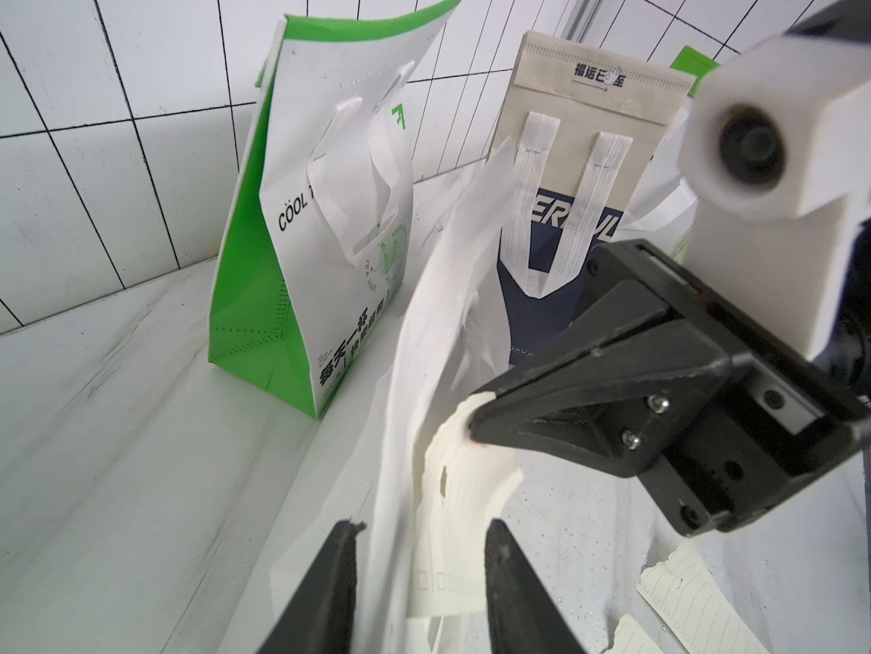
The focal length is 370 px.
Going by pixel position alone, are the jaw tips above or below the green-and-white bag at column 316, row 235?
Below.
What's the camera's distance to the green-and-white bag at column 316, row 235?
226 mm.
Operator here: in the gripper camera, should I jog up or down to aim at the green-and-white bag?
Up.
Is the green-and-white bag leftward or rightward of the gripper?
Left.
